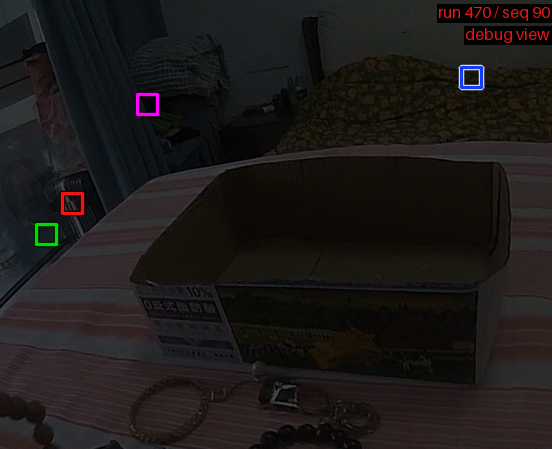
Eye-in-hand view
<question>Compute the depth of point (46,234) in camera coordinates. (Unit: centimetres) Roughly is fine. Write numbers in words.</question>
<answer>two hundred forty-nine centimetres</answer>
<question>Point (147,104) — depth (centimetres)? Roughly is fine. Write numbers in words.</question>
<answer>two hundred forty-seven centimetres</answer>
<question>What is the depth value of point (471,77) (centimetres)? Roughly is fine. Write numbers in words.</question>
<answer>two hundred five centimetres</answer>
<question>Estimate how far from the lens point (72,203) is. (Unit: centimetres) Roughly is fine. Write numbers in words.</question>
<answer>one hundred ninety-nine centimetres</answer>
